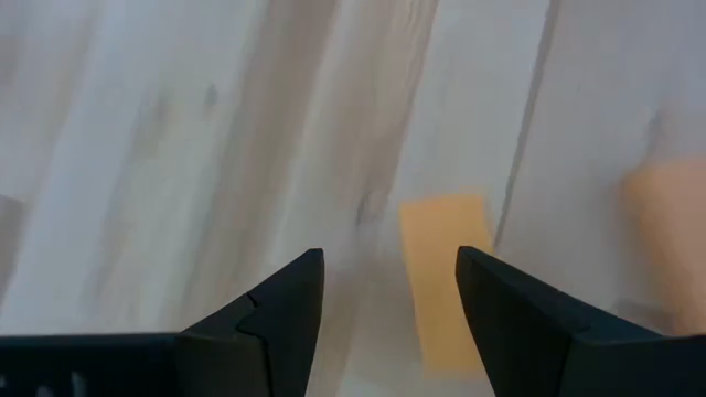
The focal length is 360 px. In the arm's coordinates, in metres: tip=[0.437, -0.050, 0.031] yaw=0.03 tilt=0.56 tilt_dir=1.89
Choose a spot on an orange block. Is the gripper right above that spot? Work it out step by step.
Orange block: pixel (442, 280)
Where the gripper would land: (397, 266)
Gap right in the image ≈ 0.018 m
Gap up in the image ≈ -0.006 m
Image right, in the arm's axes = (cos(yaw), sin(yaw)) = (cos(0.03), sin(0.03)) = (1.000, 0.030)
Image up, in the arm's axes = (-sin(yaw), cos(yaw)) = (-0.030, 1.000)
Move = gap right · image right + gap up · image up = 0.018 · (1.000, 0.030) + (-0.006) · (-0.030, 1.000) = (0.018, -0.005) m
New position = tip + move = (0.437, -0.050) + (0.018, -0.005) = (0.455, -0.055) m
Distance to move = √(0.018² + (-0.005)²) = 0.019 m
Lined up (within 0.02 m)? 0.019 < 0.02, so yes
